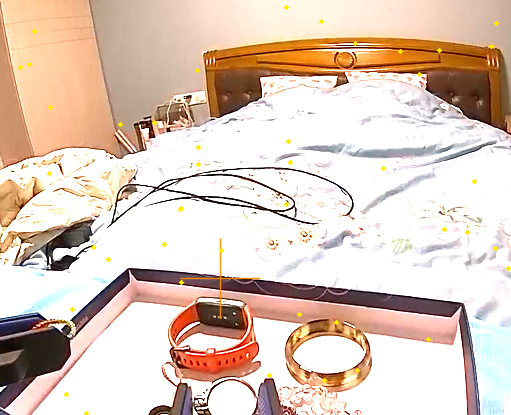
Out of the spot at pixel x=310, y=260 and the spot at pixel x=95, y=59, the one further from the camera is the spot at pixel x=95, y=59.
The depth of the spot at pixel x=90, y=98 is 2648 millimetres.
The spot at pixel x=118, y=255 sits 556 millimetres from the camera.
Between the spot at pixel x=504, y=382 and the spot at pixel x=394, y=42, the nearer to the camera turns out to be the spot at pixel x=504, y=382.
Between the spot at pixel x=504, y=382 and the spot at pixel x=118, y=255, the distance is 531 millimetres.
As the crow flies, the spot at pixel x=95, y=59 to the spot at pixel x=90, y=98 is 341 millimetres.
